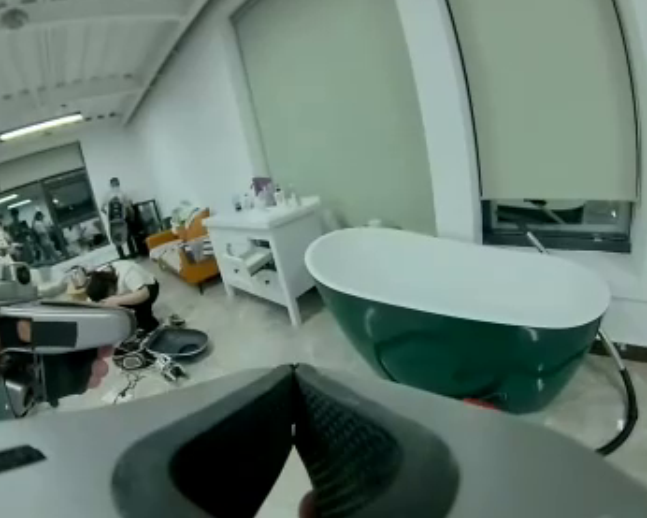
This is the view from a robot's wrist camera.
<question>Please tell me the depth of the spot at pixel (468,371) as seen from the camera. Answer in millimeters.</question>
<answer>966</answer>
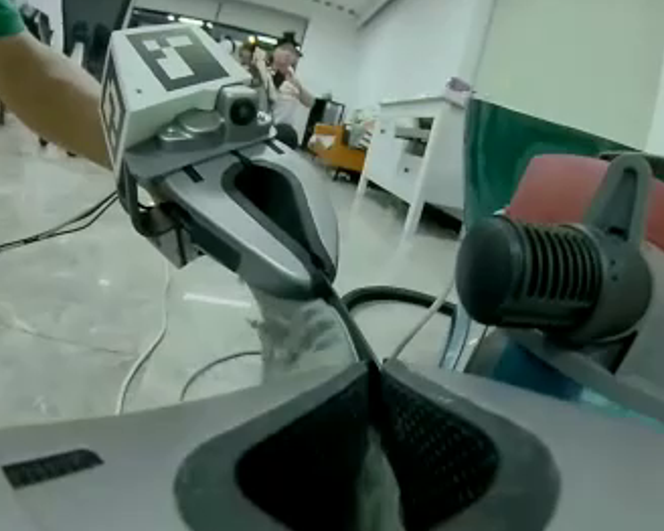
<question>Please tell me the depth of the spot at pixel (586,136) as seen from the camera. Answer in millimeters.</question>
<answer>456</answer>
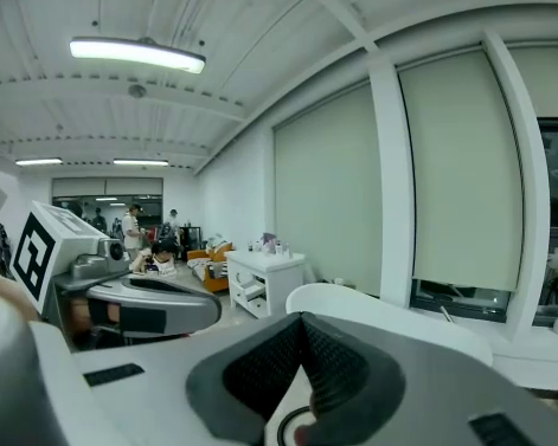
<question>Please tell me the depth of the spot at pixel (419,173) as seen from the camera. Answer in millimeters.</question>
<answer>1074</answer>
